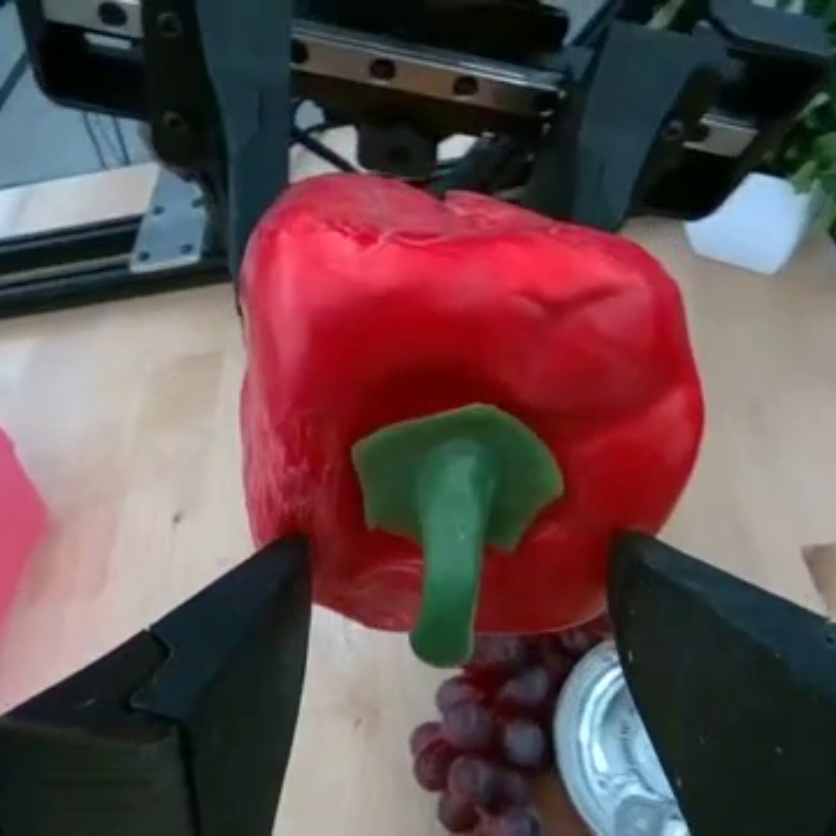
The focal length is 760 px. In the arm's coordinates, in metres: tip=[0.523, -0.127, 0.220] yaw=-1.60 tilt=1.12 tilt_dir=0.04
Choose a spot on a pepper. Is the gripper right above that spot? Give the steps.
Pepper: pixel (477, 414)
Where the gripper would land: (456, 558)
Gap right in the picture ≈ 0.005 m
Gap up in the picture ≈ 0.008 m
Picture right, in the arm's axes = (cos(yaw), sin(yaw)) = (cos(-1.60), sin(-1.60)) = (-0.029, -1.000)
Picture up, in the arm's axes = (-sin(yaw), cos(yaw)) = (1.000, -0.029)
Move = gap right × picture right + gap up × picture up = 0.005 × (-0.029, -1.000) + 0.008 × (1.000, -0.029) = (0.008, -0.005) m
New position = tip + move = (0.523, -0.127) + (0.008, -0.005) = (0.531, -0.132) m
Distance to move = √(0.008² + (-0.005)²) = 0.009 m
Lined up (within 0.02 m)? 0.009 < 0.02, so yes
